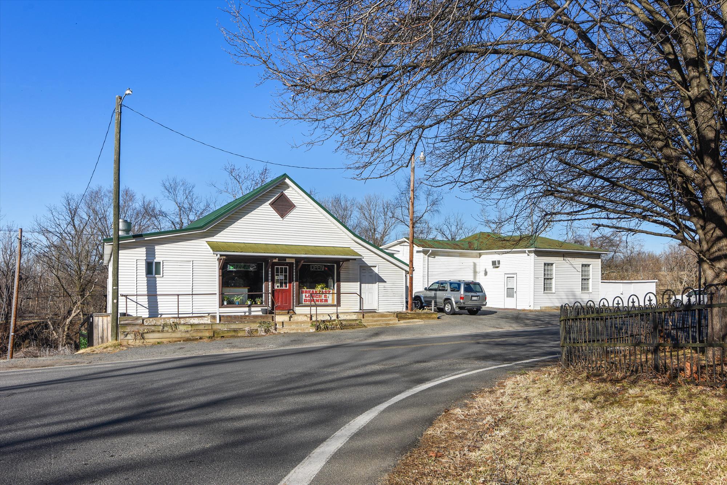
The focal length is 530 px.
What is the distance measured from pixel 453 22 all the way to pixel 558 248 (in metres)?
29.0

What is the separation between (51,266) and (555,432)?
30753 millimetres

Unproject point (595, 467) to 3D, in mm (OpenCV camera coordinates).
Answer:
(1958, 1895, 4504)

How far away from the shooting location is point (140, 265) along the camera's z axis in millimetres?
22109

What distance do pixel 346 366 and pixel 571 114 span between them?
6666 millimetres

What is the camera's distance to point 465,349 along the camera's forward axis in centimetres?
1463

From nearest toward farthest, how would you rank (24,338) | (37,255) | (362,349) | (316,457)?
(316,457) → (362,349) → (24,338) → (37,255)

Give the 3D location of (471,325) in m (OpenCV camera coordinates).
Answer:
(4.85, 3.72, 24.00)

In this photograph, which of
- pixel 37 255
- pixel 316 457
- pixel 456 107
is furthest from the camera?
pixel 37 255

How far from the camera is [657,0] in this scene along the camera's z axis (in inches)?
284

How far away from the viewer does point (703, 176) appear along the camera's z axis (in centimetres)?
679

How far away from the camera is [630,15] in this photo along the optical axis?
7.58 meters

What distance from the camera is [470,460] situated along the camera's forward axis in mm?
5086

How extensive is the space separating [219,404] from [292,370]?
10.7ft

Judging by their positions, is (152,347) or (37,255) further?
(37,255)

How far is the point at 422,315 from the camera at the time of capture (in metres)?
26.2

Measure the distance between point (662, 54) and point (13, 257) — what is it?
39015mm

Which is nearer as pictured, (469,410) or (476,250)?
(469,410)

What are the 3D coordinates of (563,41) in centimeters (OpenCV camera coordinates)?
(264, -265, 706)

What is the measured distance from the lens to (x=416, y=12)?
6.88 meters

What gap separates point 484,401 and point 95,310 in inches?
1368

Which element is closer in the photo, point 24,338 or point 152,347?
point 152,347

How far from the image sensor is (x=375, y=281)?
91.0 ft
